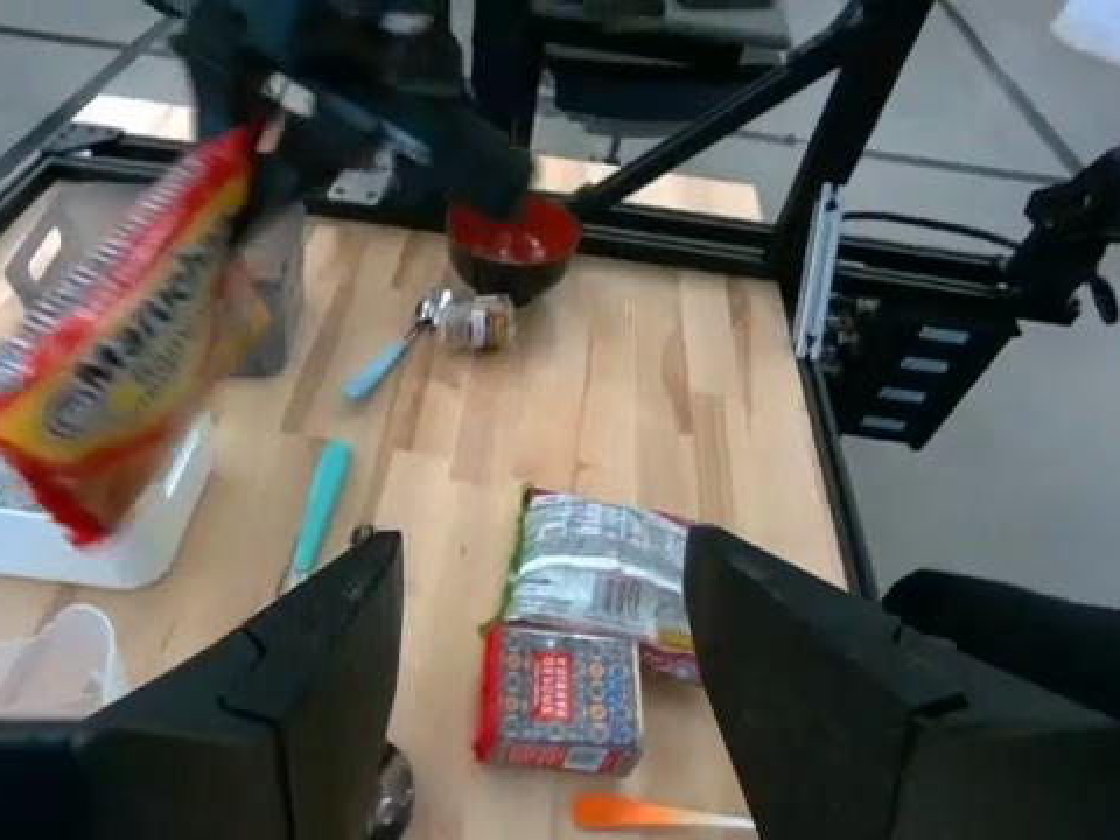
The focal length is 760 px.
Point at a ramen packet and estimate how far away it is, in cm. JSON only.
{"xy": [80, 404], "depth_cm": 21.7}
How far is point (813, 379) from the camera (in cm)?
64.2
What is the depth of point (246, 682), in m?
0.064
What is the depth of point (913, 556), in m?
1.573
